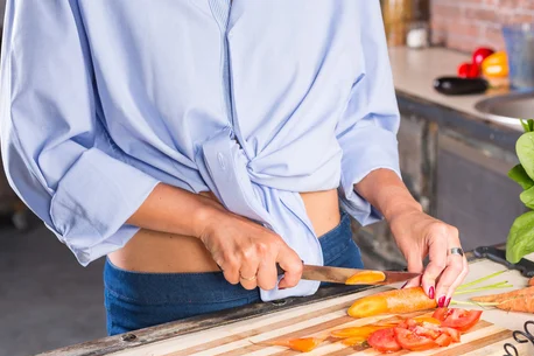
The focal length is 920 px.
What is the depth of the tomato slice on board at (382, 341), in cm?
121.6
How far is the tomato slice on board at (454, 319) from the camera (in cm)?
128.9
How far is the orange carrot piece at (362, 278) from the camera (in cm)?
141.1
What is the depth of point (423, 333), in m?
1.230
